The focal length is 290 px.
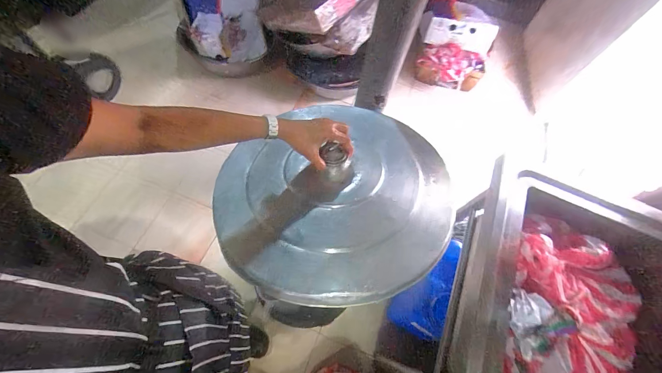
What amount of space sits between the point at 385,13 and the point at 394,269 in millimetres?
1101

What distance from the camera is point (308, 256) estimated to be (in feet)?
1.58

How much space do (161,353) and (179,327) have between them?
0.04 m

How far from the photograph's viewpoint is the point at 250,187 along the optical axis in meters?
0.58

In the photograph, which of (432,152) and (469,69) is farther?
(469,69)

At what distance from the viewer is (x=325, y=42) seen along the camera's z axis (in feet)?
4.35

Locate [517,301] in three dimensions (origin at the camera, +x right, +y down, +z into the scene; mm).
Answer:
(356, 218, 549)

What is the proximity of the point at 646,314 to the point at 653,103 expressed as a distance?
144.9 cm

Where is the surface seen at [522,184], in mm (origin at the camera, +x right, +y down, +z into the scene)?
(455, -5, 685)

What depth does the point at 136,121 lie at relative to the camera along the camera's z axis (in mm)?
366

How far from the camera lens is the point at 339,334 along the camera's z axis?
117.0 cm

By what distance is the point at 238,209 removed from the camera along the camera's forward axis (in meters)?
0.55

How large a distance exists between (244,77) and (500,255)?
5.233 feet

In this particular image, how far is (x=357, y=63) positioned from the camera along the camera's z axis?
144.3cm

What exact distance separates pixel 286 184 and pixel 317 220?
103mm

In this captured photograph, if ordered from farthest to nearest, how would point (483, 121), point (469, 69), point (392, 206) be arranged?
point (483, 121)
point (469, 69)
point (392, 206)

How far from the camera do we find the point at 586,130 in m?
1.73

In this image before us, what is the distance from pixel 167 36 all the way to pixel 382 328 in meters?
1.85

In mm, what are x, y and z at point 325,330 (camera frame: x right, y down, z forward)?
(-24, 586, 1176)

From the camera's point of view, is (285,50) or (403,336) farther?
(285,50)

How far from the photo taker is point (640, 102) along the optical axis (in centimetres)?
152.6

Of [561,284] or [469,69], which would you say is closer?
[561,284]

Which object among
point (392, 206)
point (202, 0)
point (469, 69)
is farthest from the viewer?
point (469, 69)
